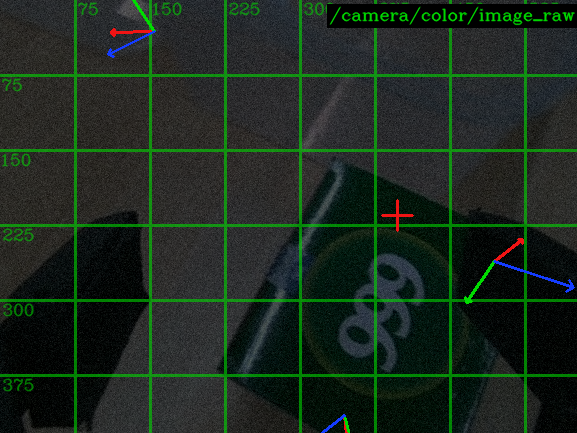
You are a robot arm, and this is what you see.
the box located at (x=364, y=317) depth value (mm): 141
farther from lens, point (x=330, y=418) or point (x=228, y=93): point (x=228, y=93)
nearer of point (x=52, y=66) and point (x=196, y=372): point (x=196, y=372)
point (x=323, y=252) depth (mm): 148
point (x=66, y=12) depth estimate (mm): 272
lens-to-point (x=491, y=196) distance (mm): 245
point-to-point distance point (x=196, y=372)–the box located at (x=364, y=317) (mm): 104
